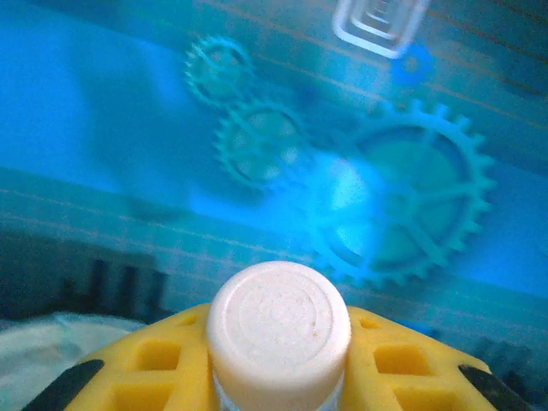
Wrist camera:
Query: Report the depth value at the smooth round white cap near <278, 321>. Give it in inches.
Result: 2.8
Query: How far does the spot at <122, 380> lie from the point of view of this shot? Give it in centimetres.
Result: 5.7
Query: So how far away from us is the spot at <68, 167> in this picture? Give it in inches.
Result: 16.2
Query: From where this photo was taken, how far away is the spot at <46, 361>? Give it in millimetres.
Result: 362
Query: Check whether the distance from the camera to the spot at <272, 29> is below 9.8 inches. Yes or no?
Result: no
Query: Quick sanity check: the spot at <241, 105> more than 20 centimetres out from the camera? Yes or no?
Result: yes
